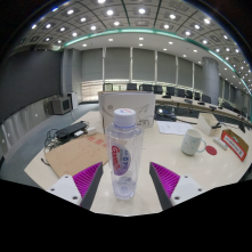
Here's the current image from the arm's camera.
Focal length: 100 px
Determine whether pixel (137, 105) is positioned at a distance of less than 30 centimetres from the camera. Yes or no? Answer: no
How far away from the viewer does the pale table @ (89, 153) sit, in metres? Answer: 0.396
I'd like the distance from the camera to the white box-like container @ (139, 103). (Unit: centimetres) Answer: 53.9
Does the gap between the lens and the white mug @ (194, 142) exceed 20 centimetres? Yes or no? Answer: yes
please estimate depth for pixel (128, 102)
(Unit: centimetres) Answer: 51.5
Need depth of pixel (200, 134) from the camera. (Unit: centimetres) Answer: 36.1
